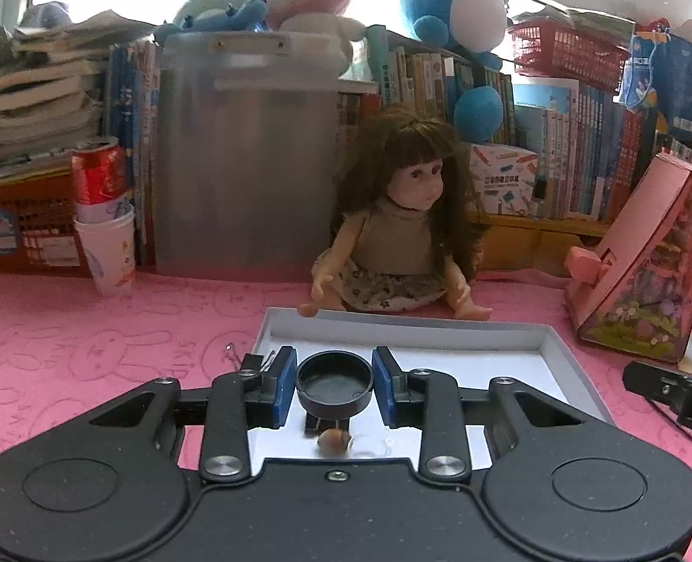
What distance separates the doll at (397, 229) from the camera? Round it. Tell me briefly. Roughly 41 centimetres.
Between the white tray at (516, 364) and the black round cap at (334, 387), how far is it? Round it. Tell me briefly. I get 28 centimetres.
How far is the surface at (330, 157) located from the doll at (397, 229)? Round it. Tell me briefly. 13 centimetres or so.
